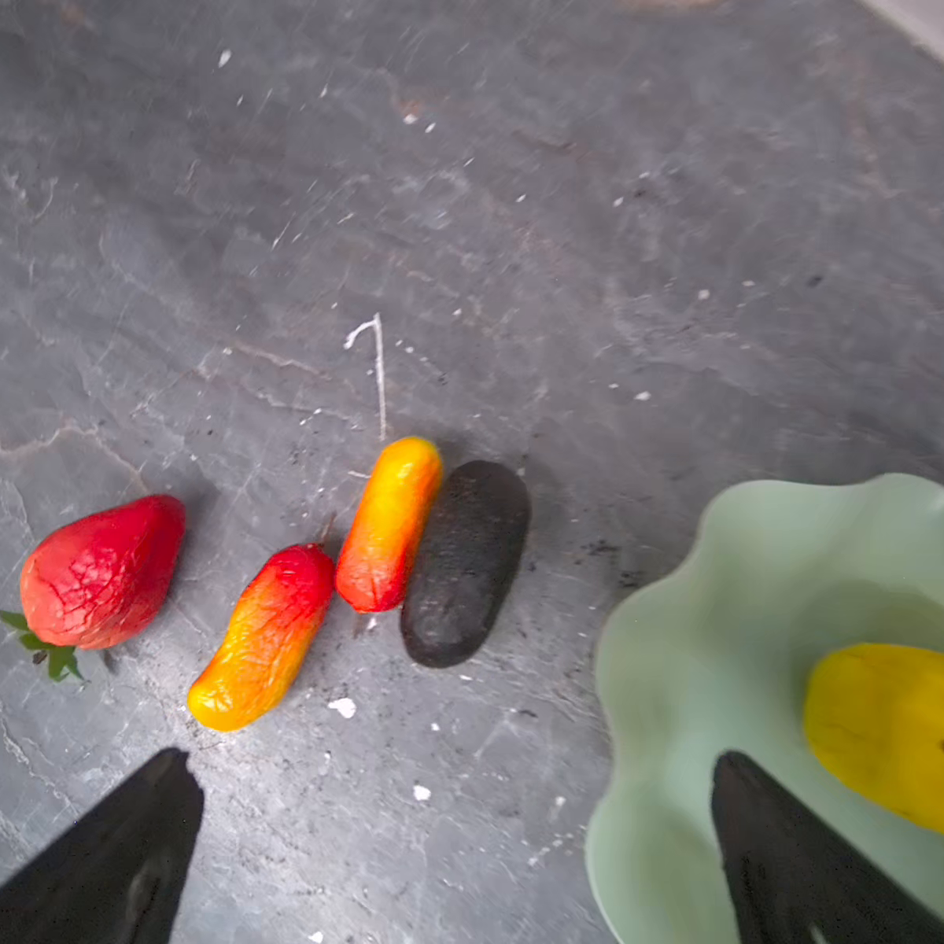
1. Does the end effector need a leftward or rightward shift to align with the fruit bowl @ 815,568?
Looks like right.
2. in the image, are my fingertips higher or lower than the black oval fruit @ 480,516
In the image, the fingertips appear lower than the black oval fruit @ 480,516.
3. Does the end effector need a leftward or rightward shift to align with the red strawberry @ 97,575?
Looks like left.
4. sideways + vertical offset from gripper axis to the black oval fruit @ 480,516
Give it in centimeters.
It's 0.3 cm to the right and 3.3 cm down in the gripper's frame.
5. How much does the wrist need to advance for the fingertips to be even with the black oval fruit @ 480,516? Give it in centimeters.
Around 14.0 cm to go.
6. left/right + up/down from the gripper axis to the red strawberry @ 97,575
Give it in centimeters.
The in-plane displacement from the gripper axis to the red strawberry @ 97,575 amounts to 16.3 cm to the left and 5.1 cm down.
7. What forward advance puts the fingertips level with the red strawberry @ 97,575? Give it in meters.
0.122 m ahead.
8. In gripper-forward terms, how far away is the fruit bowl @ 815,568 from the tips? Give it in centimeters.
13.4 cm ahead.
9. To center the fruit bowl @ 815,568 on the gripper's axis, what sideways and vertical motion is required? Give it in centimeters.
In gripper coordinates, pointing the fingers straight at the fruit bowl @ 815,568 calls for a shift of 15.4 cm to the right and 5.4 cm down.
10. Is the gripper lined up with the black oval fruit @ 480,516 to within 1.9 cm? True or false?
False
